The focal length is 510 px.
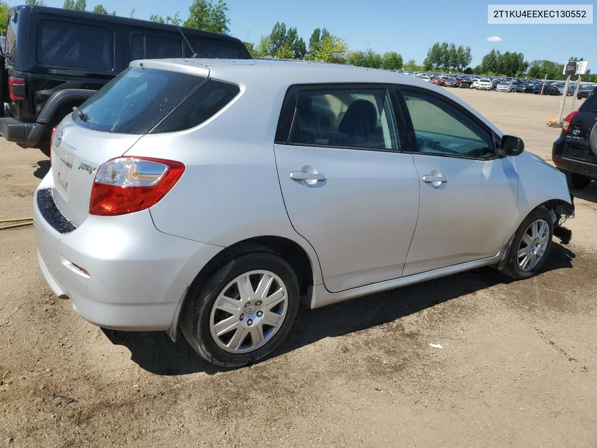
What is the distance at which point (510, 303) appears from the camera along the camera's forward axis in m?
4.18

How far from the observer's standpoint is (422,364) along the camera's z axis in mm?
3217

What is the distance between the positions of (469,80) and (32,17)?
75.9 meters

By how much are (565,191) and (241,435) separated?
368 centimetres

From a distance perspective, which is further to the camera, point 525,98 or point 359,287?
point 525,98

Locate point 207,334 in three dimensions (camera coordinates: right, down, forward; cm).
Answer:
(-50, 61, 281)

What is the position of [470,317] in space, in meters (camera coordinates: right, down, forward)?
(1.31, 0.71, 3.90)

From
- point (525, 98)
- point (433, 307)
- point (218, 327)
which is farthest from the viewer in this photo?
point (525, 98)

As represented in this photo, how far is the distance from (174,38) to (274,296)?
5836mm

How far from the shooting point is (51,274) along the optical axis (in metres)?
2.91

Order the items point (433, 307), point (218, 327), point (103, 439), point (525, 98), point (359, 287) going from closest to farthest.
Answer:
point (103, 439) → point (218, 327) → point (359, 287) → point (433, 307) → point (525, 98)

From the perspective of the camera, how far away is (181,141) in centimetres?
258

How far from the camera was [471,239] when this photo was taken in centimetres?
396

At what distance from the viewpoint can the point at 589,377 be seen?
318 centimetres

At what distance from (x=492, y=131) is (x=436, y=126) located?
1.78 feet

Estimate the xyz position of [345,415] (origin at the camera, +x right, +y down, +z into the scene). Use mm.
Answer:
(245, 998, 2682)

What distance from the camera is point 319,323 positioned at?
3637mm

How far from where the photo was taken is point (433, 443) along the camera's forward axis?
253 centimetres

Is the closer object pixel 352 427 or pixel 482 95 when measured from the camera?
pixel 352 427

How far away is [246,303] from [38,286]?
1886 mm

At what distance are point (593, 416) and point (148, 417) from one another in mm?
2382

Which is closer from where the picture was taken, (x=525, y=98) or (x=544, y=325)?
(x=544, y=325)

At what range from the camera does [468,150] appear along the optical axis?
3914 mm
